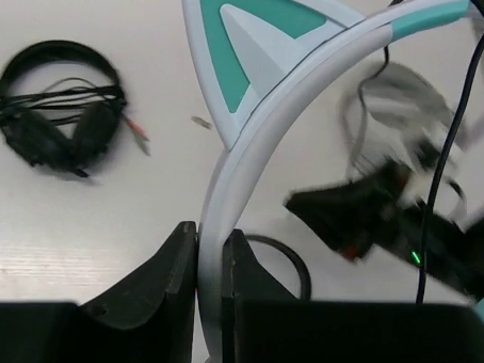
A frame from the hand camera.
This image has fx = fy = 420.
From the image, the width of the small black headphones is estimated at 6.6 inches.
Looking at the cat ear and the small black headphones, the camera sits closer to the cat ear.
